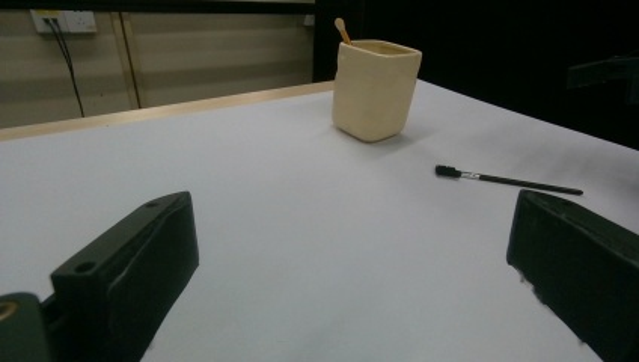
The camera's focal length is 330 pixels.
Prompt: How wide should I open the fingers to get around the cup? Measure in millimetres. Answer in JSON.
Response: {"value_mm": 99}

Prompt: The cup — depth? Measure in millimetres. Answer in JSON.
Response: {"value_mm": 364}

